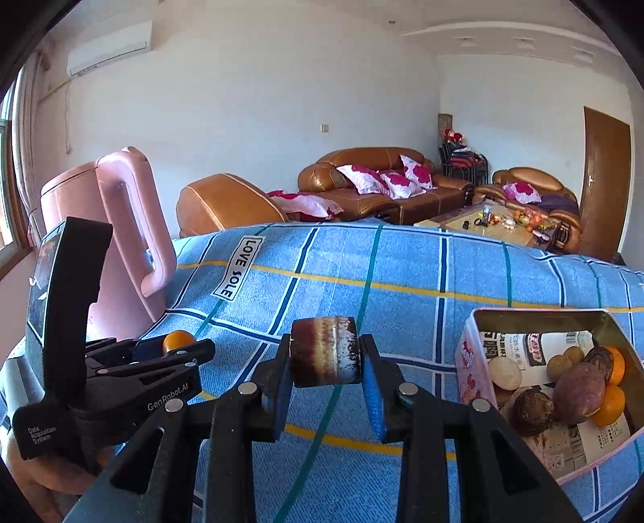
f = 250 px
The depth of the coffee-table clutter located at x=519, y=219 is 136 cm.
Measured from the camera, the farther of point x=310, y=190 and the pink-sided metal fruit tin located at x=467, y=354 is point x=310, y=190.
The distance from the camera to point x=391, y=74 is 248 cm.
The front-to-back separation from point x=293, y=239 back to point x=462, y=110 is 270 cm.
